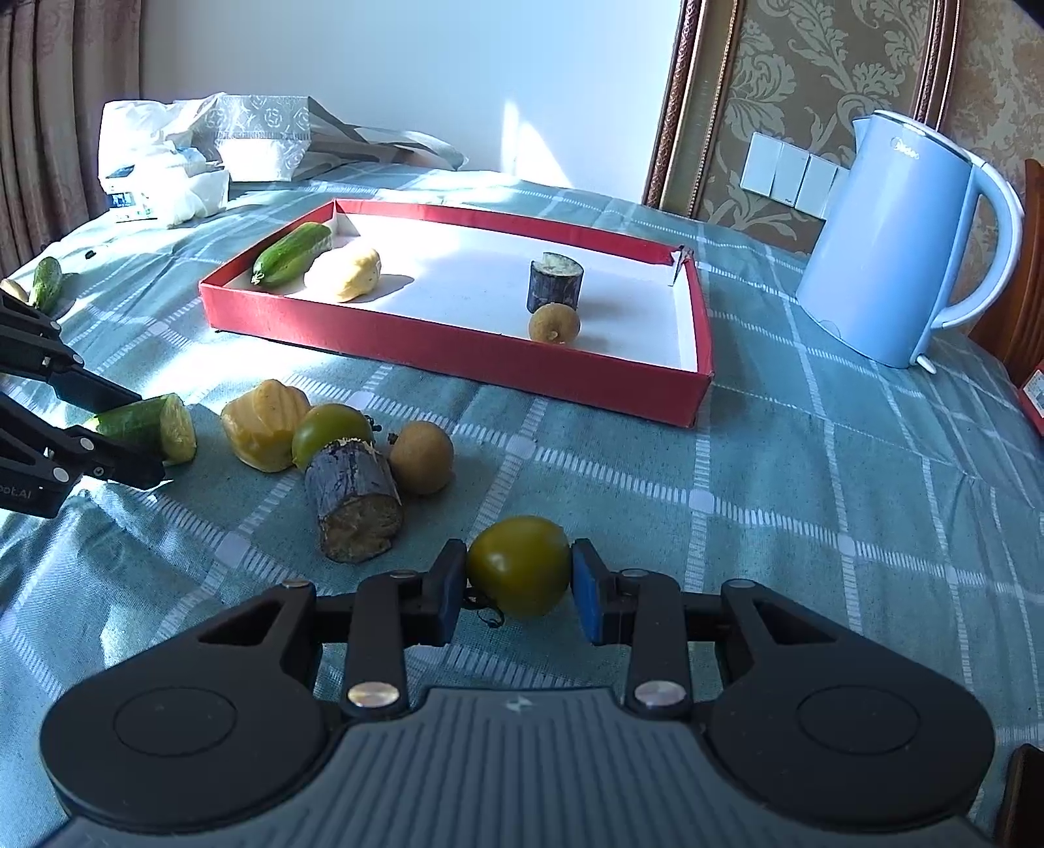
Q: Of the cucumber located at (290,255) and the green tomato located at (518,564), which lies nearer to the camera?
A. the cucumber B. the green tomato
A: B
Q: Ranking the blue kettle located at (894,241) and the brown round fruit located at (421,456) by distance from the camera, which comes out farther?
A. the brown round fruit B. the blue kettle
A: B
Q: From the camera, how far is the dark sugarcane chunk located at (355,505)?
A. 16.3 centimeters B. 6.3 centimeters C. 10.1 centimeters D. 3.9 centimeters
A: A
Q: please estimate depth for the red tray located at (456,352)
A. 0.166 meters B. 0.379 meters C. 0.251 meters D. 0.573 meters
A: C
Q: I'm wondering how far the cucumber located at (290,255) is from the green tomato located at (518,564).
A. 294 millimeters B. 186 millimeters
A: A
